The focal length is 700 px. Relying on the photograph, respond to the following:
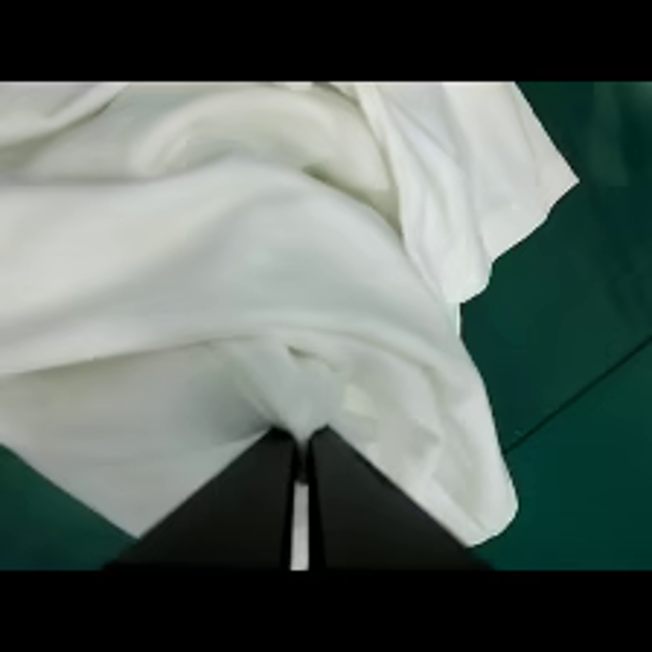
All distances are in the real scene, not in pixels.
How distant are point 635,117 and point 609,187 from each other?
4.0 cm

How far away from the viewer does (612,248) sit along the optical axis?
0.395 m

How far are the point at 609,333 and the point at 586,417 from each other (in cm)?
5.1

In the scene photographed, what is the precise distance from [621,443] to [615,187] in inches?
5.93

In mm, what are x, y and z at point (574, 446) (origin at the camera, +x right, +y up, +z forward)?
(159, -64, 410)

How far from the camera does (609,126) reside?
1.252 feet

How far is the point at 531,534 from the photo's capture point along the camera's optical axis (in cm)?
41.4

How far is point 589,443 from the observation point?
41.2cm

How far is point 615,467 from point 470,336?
12.7 cm

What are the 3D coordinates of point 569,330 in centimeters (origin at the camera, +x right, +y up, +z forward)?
(15.1, 0.4, 39.9)

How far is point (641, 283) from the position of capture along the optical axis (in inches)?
15.88

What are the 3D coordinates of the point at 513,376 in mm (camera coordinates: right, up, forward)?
(119, -23, 396)

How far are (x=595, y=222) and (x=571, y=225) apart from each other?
15 millimetres

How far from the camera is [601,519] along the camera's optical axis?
42.1cm

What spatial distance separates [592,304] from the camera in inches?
15.71

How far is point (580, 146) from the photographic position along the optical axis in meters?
0.380

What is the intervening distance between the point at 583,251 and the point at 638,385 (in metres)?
0.090

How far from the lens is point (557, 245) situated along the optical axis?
0.388 m
